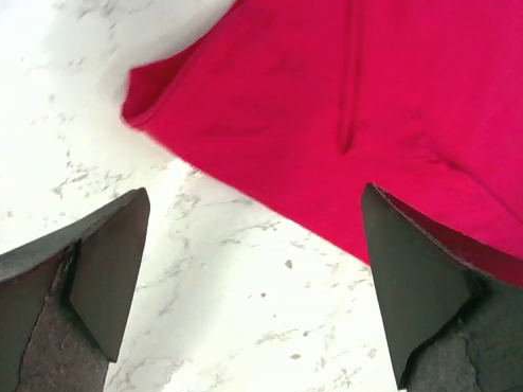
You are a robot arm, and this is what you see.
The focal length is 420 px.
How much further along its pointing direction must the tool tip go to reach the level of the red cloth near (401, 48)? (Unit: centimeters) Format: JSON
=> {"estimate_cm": 17.5}
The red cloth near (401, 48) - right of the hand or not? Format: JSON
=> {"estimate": true}
